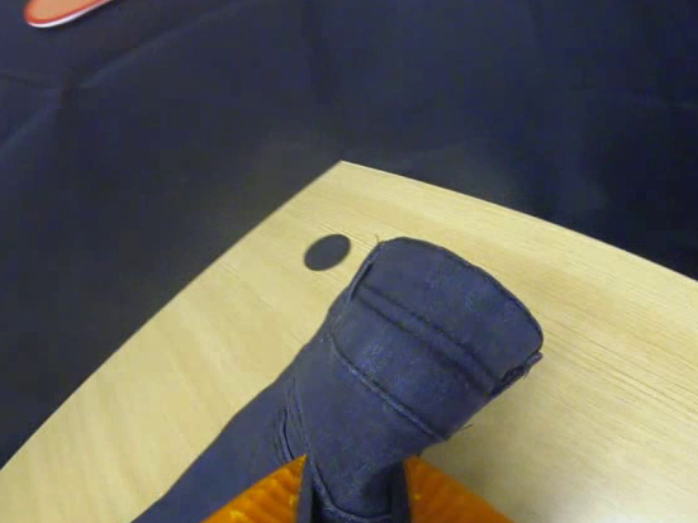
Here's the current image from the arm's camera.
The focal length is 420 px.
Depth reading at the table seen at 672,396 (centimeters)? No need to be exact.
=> 19cm.
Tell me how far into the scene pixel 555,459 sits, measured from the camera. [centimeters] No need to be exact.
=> 20cm.
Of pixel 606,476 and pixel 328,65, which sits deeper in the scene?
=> Pixel 328,65.
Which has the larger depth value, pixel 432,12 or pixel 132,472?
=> Pixel 432,12.
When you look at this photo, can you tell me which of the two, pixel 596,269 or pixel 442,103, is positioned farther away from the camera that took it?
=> Pixel 442,103.
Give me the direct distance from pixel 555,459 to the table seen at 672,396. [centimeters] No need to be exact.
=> 10cm.
